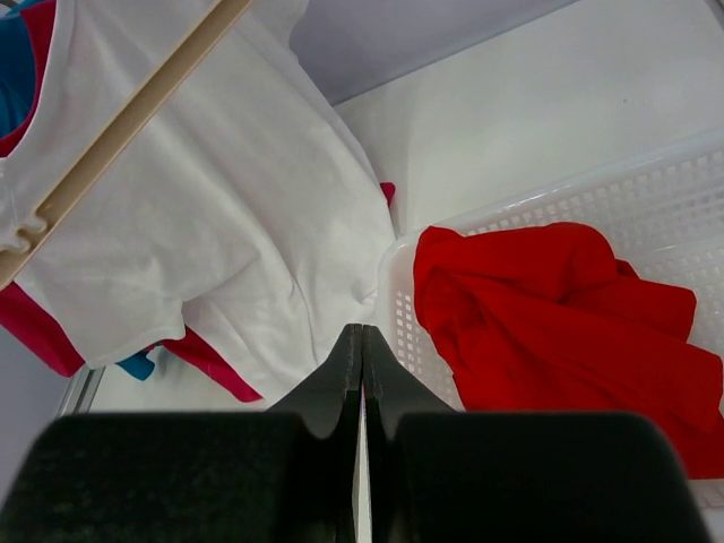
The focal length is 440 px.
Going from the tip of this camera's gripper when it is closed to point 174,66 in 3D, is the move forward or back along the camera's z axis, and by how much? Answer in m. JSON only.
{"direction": "forward", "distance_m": 0.109}

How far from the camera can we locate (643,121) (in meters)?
0.487

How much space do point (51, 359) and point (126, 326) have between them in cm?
13.1

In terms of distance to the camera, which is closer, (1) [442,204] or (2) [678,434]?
(2) [678,434]

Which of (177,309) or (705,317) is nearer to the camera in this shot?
(705,317)

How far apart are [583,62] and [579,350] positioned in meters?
0.438

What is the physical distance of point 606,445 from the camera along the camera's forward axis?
33mm

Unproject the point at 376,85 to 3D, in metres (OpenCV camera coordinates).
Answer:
(0.017, -0.349, 0.808)

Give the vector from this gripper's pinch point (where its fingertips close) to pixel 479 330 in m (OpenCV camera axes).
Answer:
(0.094, 0.025, 0.215)

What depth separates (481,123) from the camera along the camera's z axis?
0.609 m

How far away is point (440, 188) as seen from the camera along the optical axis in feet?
1.949

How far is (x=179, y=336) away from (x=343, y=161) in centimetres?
30.5

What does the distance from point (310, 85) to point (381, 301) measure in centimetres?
30.6

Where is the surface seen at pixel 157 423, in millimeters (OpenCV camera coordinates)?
(-16, 11, 34)

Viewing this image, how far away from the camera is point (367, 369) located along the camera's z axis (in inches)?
4.05

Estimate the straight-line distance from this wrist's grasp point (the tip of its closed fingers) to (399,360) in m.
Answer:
0.260

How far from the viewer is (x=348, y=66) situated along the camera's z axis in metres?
0.783

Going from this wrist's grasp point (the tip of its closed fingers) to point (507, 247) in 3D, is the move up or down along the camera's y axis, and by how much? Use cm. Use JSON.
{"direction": "up", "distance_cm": 4.3}

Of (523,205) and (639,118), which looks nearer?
(523,205)

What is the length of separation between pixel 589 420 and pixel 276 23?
616 mm

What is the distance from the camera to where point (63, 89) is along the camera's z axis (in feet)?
1.411

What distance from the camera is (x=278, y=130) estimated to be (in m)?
0.544

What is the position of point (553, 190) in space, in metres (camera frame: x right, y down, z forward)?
(0.163, -0.075, 0.384)

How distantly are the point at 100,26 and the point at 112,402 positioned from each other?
23.49 inches

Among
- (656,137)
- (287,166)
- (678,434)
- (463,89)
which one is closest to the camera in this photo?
(678,434)

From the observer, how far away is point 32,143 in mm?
427

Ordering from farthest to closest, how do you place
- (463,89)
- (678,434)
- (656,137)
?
1. (463,89)
2. (656,137)
3. (678,434)
